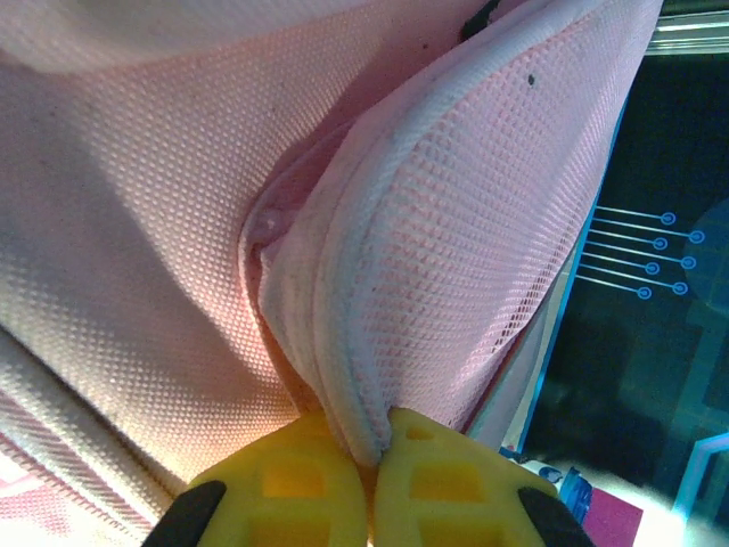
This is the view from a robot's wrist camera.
Seen from the camera, the spot at (644, 228) lies at a depth of 64.5 cm.
In this image, the depth of the spot at (612, 353) is roughly 66.3 cm.
Measured from the camera, the closer of the spot at (193, 60) and the spot at (558, 302) is the spot at (193, 60).
The spot at (212, 358) appears at a camera distance of 8.5 cm.
In terms of distance to the camera, between the spot at (705, 141) and the spot at (179, 112) the larger belongs to the spot at (705, 141).
